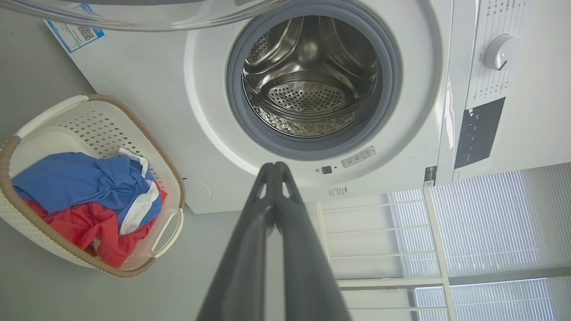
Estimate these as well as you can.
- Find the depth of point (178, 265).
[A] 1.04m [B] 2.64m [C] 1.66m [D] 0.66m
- D
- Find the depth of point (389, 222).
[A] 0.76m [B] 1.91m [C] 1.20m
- B
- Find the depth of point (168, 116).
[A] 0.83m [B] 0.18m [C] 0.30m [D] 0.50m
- D
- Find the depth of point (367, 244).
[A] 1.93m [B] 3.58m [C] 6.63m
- A
